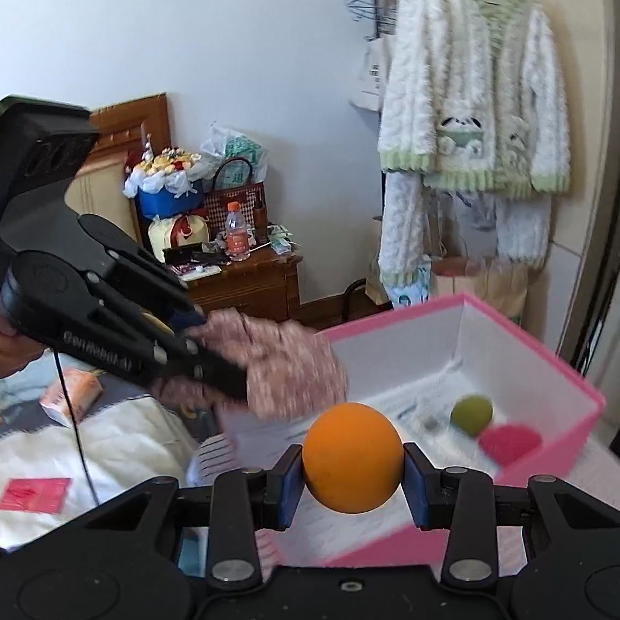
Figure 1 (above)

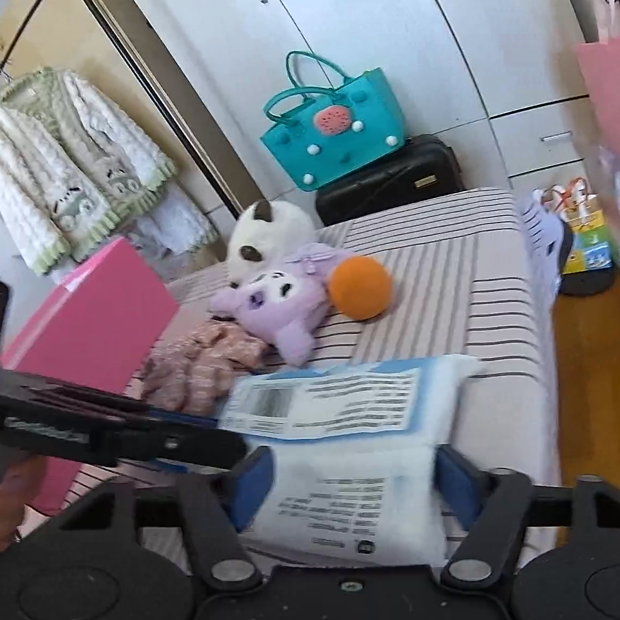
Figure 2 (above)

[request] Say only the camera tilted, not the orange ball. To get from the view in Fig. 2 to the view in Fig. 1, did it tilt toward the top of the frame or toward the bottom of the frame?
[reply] toward the top of the frame
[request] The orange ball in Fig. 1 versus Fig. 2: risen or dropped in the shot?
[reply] dropped
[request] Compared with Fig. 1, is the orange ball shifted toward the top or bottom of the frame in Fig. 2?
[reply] top
